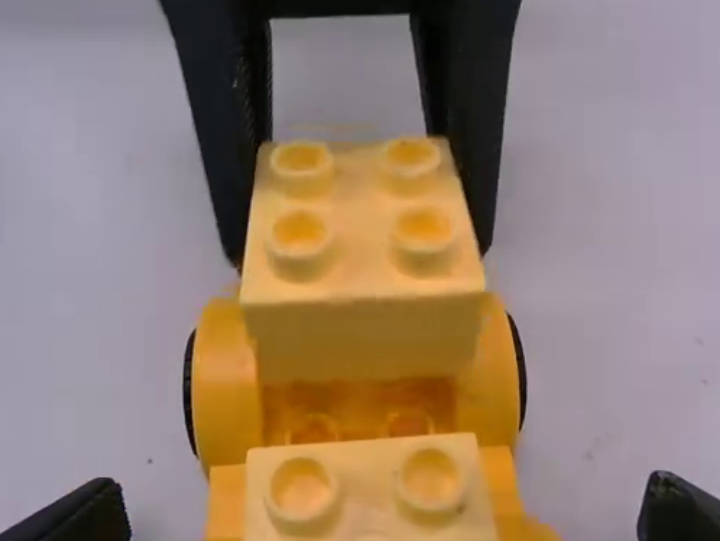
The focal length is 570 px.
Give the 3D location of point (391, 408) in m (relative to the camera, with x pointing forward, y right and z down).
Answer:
(0.094, 0.005, 0.023)

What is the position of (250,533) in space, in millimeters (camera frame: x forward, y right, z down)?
(67, -13, 32)

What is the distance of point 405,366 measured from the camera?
0.086 meters

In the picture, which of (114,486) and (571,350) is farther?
(571,350)

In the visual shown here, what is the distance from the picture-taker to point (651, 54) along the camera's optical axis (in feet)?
0.768

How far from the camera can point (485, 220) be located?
10.0cm

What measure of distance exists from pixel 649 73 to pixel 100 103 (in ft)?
0.692

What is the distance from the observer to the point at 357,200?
0.088 meters

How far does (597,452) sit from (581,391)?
1.5cm

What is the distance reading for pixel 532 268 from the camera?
6.01 inches

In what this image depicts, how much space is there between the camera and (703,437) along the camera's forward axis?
118 millimetres

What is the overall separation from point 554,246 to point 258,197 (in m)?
0.099

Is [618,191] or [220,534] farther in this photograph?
[618,191]

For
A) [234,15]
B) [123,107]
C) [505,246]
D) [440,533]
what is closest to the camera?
[440,533]

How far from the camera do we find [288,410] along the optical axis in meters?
0.094

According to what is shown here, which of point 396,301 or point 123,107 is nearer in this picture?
point 396,301

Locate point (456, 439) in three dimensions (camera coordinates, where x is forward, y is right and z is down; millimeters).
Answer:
(74, 13, 23)

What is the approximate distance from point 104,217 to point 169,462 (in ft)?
0.276

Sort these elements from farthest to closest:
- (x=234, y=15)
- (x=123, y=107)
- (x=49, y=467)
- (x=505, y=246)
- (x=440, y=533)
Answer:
(x=123, y=107), (x=505, y=246), (x=49, y=467), (x=234, y=15), (x=440, y=533)

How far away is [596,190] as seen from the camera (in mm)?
175

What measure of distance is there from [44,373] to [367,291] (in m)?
0.095

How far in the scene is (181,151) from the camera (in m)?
0.192

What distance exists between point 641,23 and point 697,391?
0.194m
